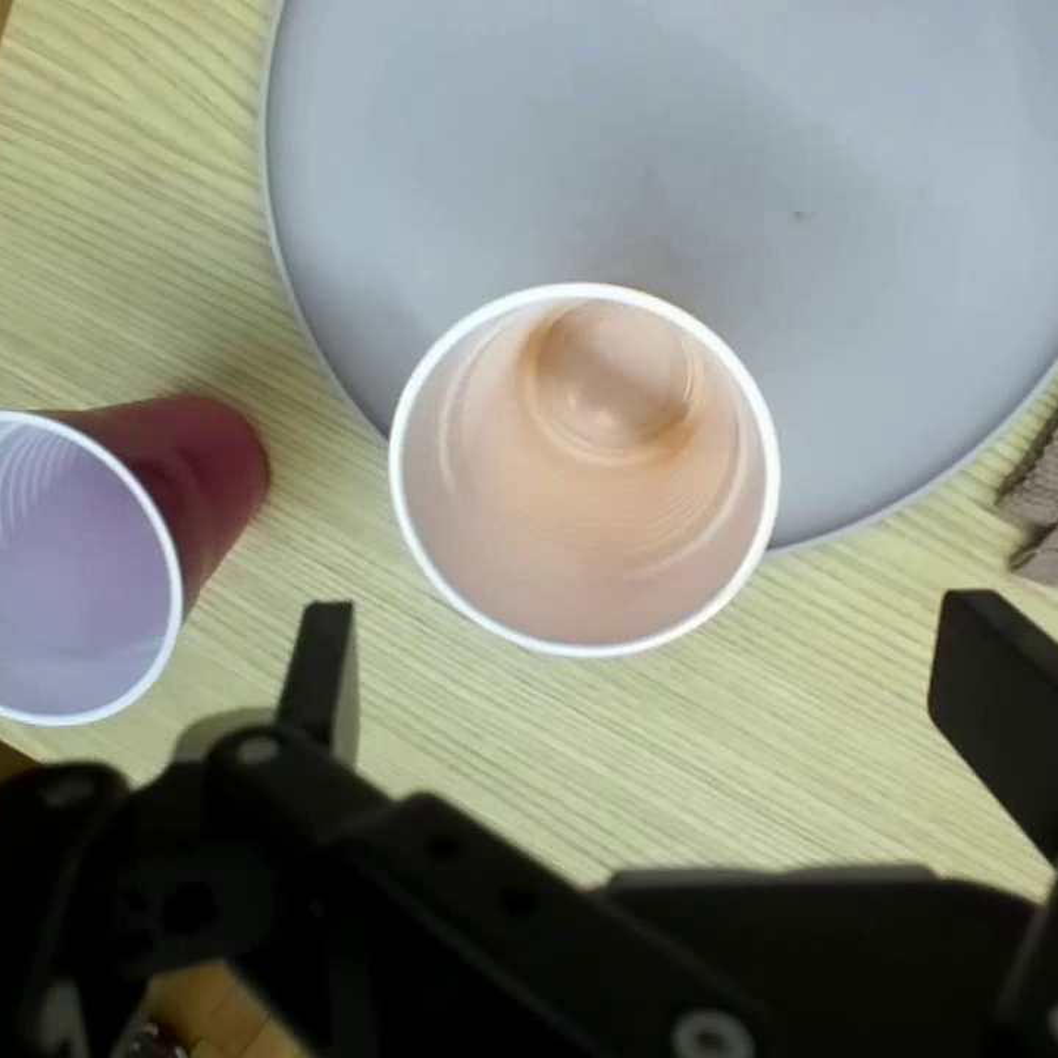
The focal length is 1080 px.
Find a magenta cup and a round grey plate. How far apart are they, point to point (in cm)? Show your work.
Magenta cup: at (59, 516), depth ≈ 35.9 cm
Round grey plate: at (836, 166), depth ≈ 32.8 cm
Offset across the image ≈ 26.9 cm
Depth offset = 35.9 - 32.8 = 3.1 cm
Straight-line distance = sqrt(offset across the image^2 + depth offset^2) = sqrt(26.9^2 + 3.1^2) = 27.1 cm
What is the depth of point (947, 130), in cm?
31.9
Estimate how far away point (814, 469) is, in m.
0.355
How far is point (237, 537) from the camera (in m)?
0.373
